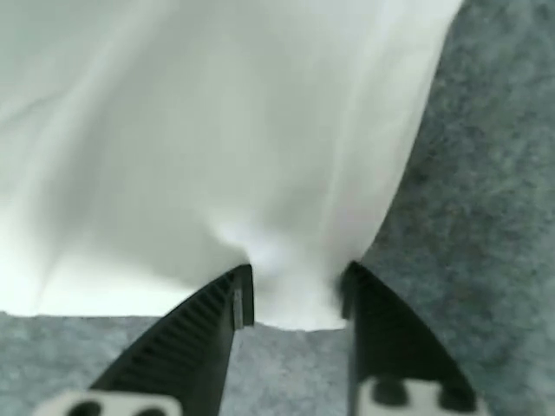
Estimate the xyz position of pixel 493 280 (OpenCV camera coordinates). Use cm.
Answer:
(7.2, 2.4, 13.0)

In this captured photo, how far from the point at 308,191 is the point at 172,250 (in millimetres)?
53

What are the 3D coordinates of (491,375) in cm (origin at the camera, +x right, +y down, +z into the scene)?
(8.3, 6.5, 15.2)

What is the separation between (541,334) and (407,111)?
0.099 m

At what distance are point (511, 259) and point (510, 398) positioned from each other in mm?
72

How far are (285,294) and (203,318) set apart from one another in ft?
0.116

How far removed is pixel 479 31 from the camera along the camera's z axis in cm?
9.4

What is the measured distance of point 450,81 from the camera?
99 mm

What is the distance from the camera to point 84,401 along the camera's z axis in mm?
90

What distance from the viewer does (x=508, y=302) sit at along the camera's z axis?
0.442ft

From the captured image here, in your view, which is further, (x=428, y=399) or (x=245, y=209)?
(x=245, y=209)

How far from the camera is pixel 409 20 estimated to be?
3.90 inches

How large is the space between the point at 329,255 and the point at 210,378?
60 millimetres

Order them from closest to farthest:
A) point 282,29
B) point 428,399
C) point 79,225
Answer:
1. point 428,399
2. point 282,29
3. point 79,225

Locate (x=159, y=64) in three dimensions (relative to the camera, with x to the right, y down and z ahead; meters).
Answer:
(-0.035, -0.043, 0.116)

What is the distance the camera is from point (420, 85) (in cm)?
10.5

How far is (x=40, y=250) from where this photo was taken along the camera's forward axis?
0.134 meters

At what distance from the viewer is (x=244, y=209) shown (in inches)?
5.42

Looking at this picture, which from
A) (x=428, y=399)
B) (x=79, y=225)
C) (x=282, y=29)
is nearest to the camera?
(x=428, y=399)

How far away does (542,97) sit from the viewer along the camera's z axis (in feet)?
0.338

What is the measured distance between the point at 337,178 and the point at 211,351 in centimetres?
6.8

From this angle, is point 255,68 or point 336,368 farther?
point 336,368
